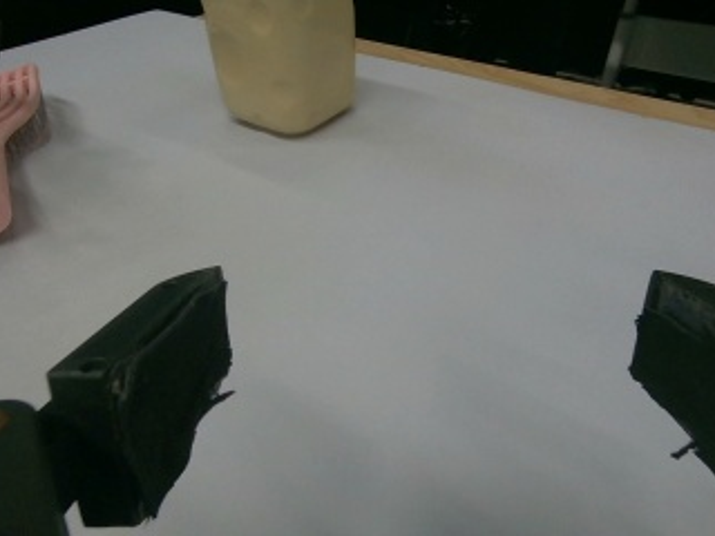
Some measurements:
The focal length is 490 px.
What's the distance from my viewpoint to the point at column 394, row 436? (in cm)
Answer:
That's 17.6 centimetres.
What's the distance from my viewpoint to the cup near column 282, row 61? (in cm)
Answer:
That's 31.2 centimetres.
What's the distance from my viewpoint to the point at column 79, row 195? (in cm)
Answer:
That's 30.6 centimetres.
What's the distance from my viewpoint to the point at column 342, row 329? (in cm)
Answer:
That's 21.5 centimetres.
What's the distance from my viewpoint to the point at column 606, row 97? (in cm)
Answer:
That's 43.4 centimetres.
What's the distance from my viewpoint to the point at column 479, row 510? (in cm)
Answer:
That's 15.5 centimetres.
